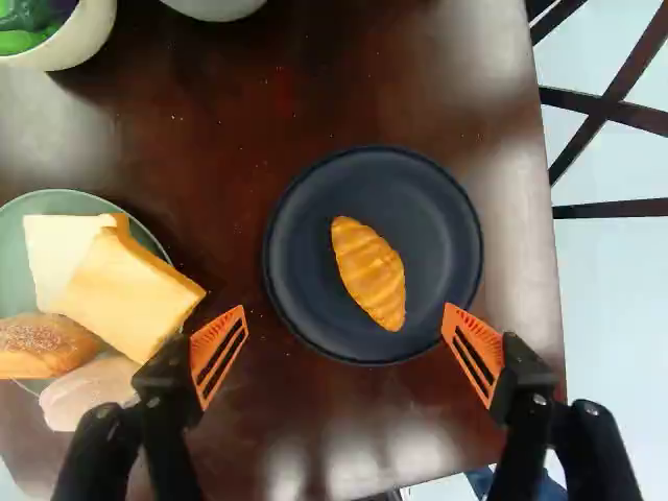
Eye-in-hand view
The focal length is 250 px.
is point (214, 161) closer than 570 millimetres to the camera yes
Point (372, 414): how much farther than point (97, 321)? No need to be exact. In this image, point (372, 414) is behind point (97, 321) by roughly 74 millimetres.
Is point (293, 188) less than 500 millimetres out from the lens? yes
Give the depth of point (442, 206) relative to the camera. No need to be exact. The camera is separated from point (442, 206) by 295 millimetres.
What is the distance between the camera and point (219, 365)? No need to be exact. Looking through the camera, point (219, 365) is about 143 millimetres away.
